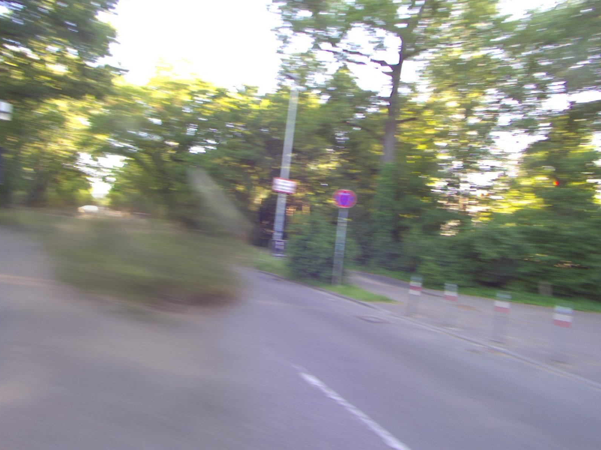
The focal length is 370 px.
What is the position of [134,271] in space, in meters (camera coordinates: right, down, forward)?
(-4.77, 1.28, 10.48)

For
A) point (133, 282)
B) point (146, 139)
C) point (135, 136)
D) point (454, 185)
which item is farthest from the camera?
point (146, 139)

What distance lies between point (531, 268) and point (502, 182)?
4466mm

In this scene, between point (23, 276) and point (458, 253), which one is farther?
point (458, 253)

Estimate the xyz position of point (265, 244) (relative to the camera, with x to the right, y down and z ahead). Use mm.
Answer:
(-3370, 1828, 35533)

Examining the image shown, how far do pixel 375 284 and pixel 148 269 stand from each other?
29.2 feet

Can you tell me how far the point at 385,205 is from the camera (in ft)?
66.2

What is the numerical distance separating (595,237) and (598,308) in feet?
8.62

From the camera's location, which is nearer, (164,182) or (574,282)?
(574,282)

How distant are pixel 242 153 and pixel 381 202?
36.9 ft

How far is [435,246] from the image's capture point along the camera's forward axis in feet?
56.0

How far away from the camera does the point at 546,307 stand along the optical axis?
14328 mm

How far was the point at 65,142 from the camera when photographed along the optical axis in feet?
190

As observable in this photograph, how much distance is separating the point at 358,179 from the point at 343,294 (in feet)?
65.0

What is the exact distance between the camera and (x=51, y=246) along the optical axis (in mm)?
14110

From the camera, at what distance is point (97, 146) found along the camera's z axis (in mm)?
37052

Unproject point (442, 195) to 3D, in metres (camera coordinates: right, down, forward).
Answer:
(7.07, -1.40, 18.76)

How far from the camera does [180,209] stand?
34.0 metres

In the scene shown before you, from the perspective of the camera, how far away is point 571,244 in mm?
14850

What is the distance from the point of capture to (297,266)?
43.2ft

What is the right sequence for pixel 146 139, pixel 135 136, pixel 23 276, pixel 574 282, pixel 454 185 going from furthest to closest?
pixel 146 139, pixel 135 136, pixel 454 185, pixel 574 282, pixel 23 276

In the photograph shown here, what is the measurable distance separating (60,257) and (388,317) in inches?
384
